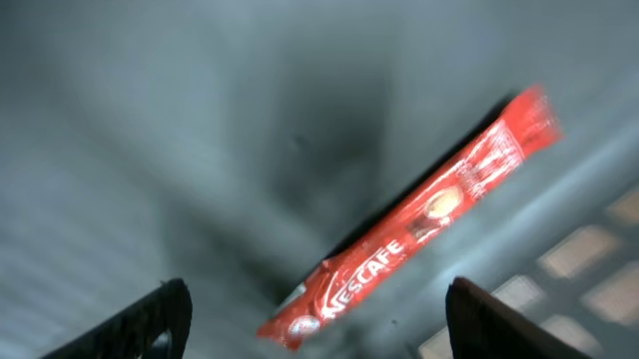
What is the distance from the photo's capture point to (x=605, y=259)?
13.1 centimetres

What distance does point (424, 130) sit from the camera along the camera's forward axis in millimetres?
133

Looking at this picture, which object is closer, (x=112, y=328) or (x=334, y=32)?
(x=112, y=328)

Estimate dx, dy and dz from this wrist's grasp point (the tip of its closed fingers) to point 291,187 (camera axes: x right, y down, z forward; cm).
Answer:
(-1.2, -3.0, 4.1)

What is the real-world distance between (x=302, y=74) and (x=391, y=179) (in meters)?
0.058

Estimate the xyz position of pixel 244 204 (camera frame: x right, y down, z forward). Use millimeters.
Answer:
(-33, 10, 137)

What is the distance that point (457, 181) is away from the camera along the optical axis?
12.8cm

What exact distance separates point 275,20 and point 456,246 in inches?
5.06

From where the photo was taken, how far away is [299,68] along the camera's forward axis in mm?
119

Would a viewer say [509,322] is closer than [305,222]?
Yes

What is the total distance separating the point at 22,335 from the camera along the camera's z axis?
15.0cm

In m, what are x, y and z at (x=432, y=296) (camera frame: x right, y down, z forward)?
(0.058, 0.060, 0.167)

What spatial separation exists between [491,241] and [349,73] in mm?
106

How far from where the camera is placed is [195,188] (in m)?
0.132

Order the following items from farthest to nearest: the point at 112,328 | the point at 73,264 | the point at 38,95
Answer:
1. the point at 73,264
2. the point at 38,95
3. the point at 112,328

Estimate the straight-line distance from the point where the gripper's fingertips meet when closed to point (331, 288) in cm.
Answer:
5.0

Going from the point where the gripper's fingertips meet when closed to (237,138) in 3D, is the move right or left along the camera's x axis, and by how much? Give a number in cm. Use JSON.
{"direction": "left", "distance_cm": 3.2}

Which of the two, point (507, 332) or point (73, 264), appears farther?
point (73, 264)

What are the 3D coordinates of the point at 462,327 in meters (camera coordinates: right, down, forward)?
(0.037, 0.039, 0.085)

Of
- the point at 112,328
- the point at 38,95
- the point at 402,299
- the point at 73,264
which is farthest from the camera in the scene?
the point at 402,299

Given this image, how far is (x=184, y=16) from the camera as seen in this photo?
0.108 metres

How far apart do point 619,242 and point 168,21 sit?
0.193 m

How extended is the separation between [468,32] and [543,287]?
0.113 m

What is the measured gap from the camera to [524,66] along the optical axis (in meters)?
0.127

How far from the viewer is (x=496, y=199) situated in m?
0.150

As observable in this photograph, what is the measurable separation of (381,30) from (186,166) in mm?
90

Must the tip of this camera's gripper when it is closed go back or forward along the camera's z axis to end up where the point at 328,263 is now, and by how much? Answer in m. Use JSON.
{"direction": "forward", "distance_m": 0.052}
